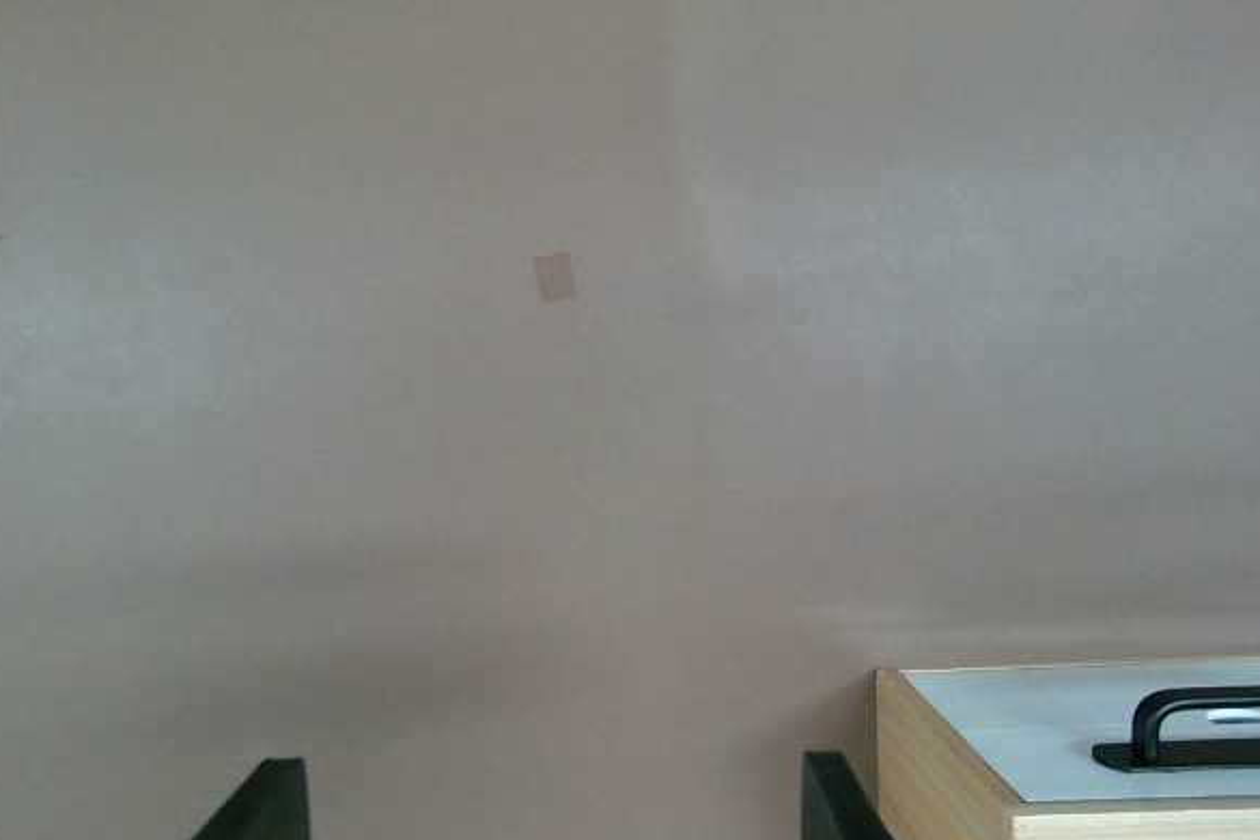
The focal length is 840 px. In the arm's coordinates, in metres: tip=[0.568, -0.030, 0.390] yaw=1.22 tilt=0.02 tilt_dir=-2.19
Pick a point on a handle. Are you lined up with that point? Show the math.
Handle: pixel (1211, 752)
Going straight down, the gripper lands at: (611, 498)
Gap right in the picture ≈ 0.295 m
Gap up in the picture ≈ -0.107 m
Picture right, in the arm's axes = (cos(yaw), sin(yaw)) = (cos(1.22), sin(1.22)) = (0.344, 0.939)
Picture up, in the arm's axes = (-sin(yaw), cos(yaw)) = (-0.939, 0.344)
Move = gap right * picture right + gap up * picture up = 0.295 * (0.344, 0.939) + (-0.107) * (-0.939, 0.344) = (0.202, 0.240) m
New position = tip + move = (0.568, -0.030) + (0.202, 0.240) = (0.770, 0.210) m
Length of the move = sqrt(0.202^2 + 0.240^2) = 0.314 m
Lined up (within 0.02 m)? 0.314 >= 0.02, so no
